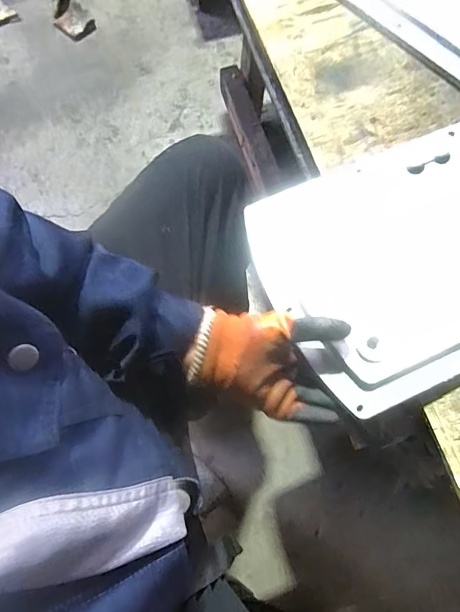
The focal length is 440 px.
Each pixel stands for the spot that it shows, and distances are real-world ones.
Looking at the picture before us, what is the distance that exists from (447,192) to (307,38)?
11.88 inches

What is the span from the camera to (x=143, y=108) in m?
1.23

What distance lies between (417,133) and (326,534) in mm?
694

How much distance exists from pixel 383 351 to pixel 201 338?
0.18 metres

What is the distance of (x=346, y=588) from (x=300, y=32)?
0.91 metres

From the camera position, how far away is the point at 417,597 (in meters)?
0.73

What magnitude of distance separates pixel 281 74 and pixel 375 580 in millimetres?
849

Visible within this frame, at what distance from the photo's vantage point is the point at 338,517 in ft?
2.63

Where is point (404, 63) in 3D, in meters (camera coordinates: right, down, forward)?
(0.231, -0.305, 0.605)

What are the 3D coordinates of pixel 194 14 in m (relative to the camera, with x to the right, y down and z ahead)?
(-0.086, -0.781, 1.344)

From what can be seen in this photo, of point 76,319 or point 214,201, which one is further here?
point 214,201

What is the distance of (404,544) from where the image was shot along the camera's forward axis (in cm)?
76.7

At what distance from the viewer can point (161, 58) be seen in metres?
1.29

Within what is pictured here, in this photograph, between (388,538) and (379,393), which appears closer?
(379,393)

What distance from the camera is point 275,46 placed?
634mm

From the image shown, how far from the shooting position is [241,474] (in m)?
0.83

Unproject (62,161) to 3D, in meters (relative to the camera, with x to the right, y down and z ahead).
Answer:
(-0.420, -0.350, 1.217)

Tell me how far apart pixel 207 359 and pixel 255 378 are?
0.159 ft

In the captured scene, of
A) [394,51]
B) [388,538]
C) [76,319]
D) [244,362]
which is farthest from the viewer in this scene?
[388,538]

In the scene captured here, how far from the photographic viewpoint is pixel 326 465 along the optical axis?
2.745 feet

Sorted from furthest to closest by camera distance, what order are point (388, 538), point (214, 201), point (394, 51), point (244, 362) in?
1. point (388, 538)
2. point (394, 51)
3. point (214, 201)
4. point (244, 362)

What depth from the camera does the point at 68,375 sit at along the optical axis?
0.775ft
